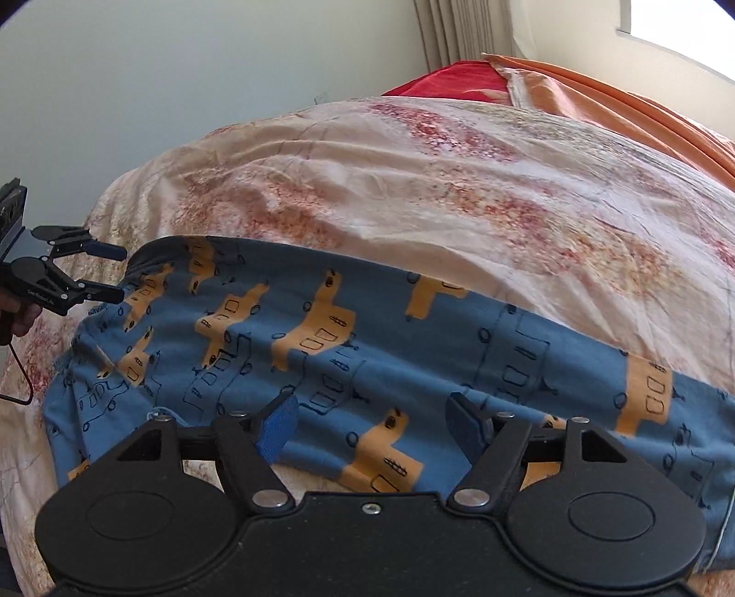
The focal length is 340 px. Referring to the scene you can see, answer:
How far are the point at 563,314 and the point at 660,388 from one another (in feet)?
0.307

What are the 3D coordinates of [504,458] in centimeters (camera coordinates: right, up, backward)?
(3.0, -3.2, -6.9)

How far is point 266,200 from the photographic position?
0.359 metres

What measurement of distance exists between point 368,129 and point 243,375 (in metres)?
0.360

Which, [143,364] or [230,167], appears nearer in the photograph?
[143,364]

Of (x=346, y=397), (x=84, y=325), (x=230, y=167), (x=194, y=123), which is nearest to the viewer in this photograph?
(x=346, y=397)

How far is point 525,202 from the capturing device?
0.306 metres

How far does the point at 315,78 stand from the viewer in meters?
1.471

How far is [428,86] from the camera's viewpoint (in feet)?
2.690

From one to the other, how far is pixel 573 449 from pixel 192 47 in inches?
64.14

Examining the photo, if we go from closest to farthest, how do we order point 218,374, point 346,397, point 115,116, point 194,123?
point 346,397 → point 218,374 → point 115,116 → point 194,123

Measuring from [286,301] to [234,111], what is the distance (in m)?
1.434

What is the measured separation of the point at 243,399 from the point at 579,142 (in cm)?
57.7

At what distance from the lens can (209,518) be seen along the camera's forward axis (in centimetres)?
4.8

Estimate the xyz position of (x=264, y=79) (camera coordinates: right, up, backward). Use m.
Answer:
(-0.506, 1.114, -1.269)

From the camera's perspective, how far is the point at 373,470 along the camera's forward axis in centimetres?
18.2

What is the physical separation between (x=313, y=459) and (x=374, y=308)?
0.115m

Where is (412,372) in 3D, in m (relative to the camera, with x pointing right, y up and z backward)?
(0.025, -0.035, -0.215)

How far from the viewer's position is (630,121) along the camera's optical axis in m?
0.534

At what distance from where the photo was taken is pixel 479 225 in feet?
0.945

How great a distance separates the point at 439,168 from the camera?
1.212 ft

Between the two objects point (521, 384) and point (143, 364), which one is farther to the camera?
point (143, 364)

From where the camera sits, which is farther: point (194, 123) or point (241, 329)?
point (194, 123)
